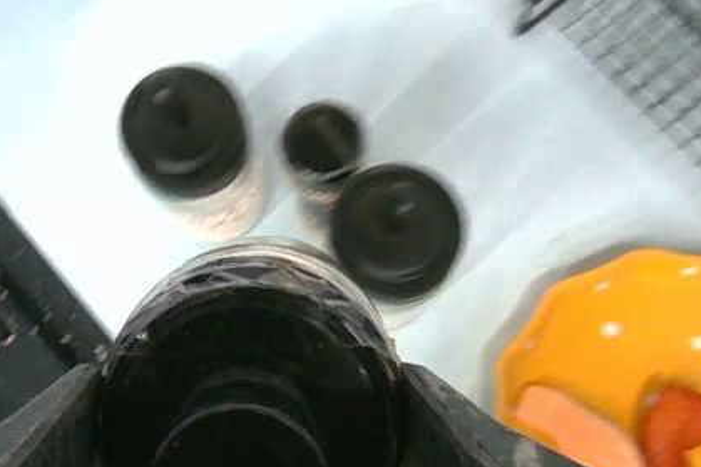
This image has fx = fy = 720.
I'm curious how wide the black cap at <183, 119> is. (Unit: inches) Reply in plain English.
The real-world width of the black cap at <183, 119> is close to 2.2 in.
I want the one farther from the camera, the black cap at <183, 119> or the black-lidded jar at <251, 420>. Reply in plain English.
Of the black cap at <183, 119> and the black-lidded jar at <251, 420>, the one farther from the camera is the black cap.
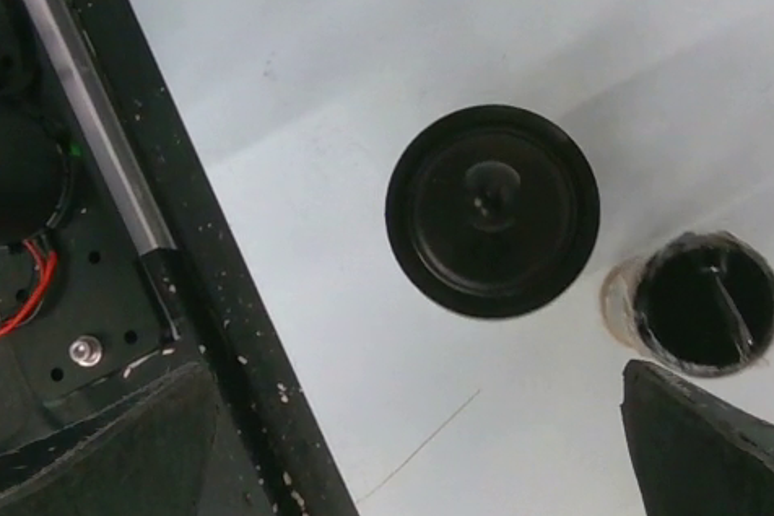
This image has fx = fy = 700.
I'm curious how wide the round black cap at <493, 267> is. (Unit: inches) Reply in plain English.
The real-world width of the round black cap at <493, 267> is close to 2.4 in.
